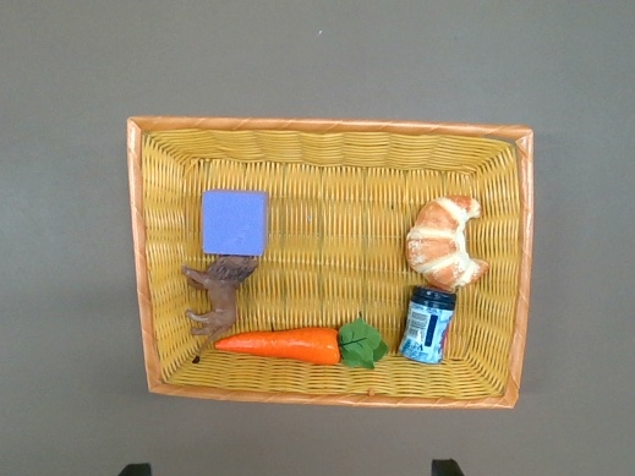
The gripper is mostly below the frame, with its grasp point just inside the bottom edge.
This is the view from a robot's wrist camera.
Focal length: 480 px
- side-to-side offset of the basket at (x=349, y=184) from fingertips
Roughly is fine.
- Roughly 0.04 m to the right for the basket at (x=349, y=184).
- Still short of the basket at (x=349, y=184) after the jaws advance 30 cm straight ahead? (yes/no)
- yes
